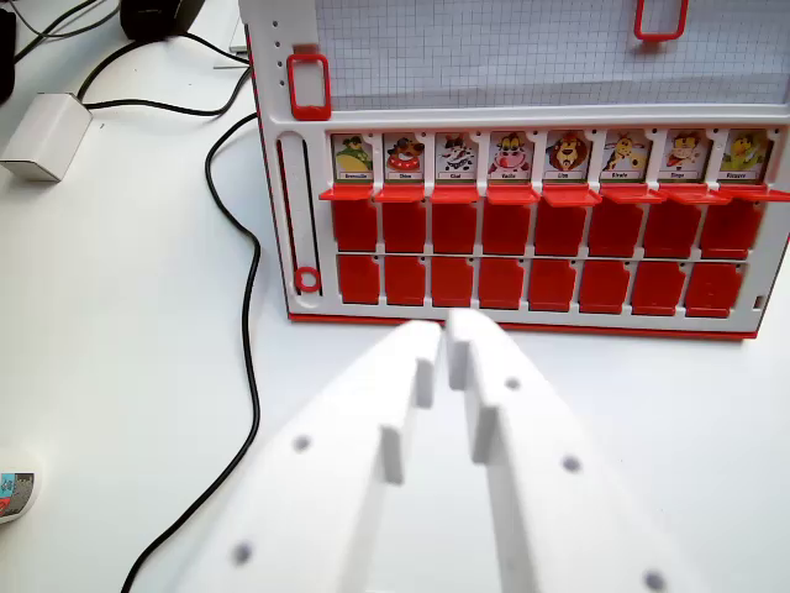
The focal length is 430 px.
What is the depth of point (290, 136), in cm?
25.5
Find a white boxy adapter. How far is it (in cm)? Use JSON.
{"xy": [42, 147], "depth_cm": 37.7}
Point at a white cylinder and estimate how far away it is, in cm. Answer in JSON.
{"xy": [20, 470], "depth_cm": 26.7}
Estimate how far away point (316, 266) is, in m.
0.289
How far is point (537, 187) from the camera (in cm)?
24.8
